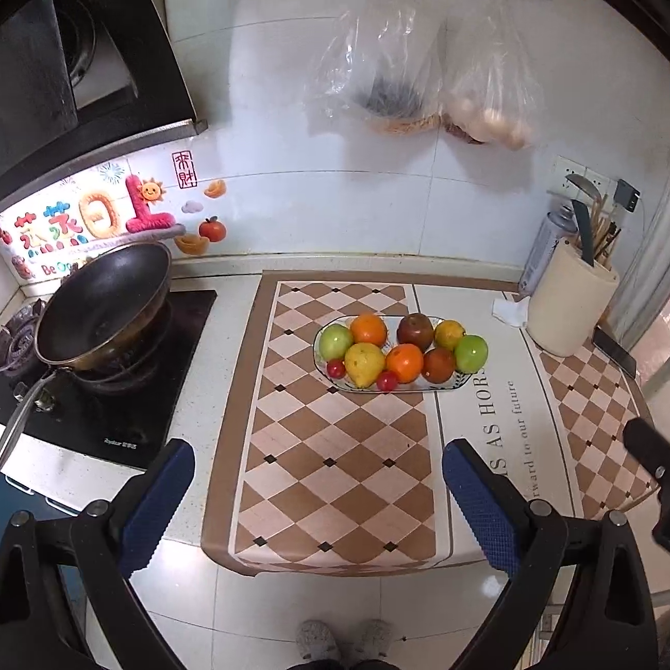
If someone blew on the plate seen at column 461, row 380 from the side facing the middle of the photo, which way would it drift in the image, right or left?
a. left
b. right
b. right
Which border of the image, right or left, is nearer to the black pan seen at column 105, row 307?
a. right
b. left
b. left
